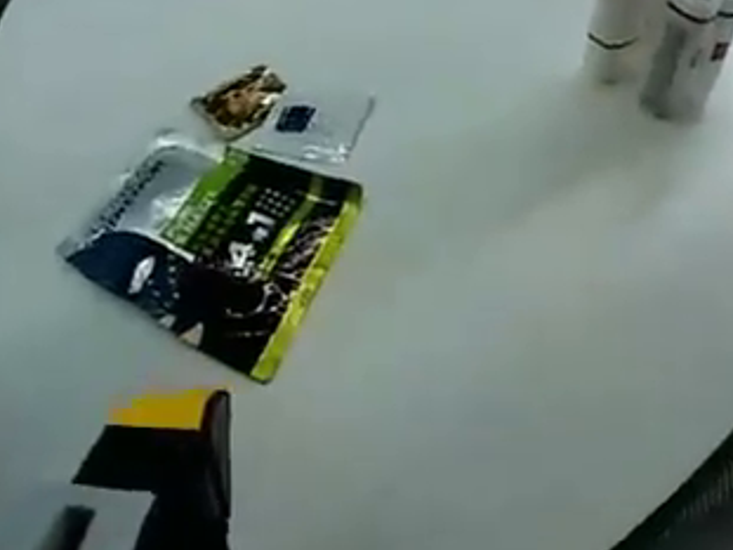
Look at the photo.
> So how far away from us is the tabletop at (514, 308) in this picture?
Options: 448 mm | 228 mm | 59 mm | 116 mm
228 mm
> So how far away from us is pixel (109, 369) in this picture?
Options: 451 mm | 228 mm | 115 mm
228 mm
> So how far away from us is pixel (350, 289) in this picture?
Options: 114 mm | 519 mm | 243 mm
243 mm
